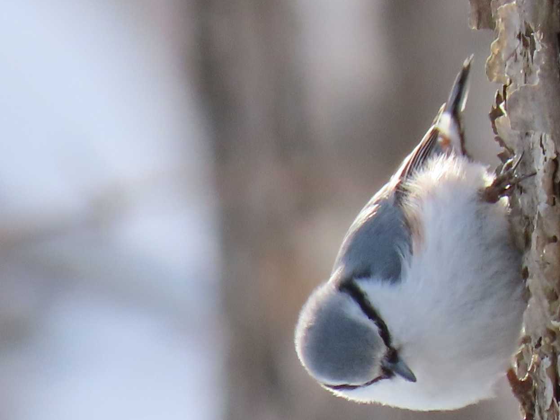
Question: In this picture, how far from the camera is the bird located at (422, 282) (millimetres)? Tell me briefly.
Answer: Looking through the camera, the bird located at (422, 282) is about 439 millimetres away.

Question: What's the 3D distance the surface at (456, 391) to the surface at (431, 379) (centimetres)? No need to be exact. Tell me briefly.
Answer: The surface at (456, 391) and the surface at (431, 379) sit about 1 centimetre from each other.

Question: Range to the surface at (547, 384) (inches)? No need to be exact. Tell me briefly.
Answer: In camera coordinates, the surface at (547, 384) has a depth of 14 inches.

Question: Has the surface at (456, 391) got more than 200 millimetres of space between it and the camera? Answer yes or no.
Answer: Yes

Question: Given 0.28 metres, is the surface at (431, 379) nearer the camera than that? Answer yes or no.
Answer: No

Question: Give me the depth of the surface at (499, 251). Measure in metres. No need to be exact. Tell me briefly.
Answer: The surface at (499, 251) has a depth from the camera of 0.42 metres.

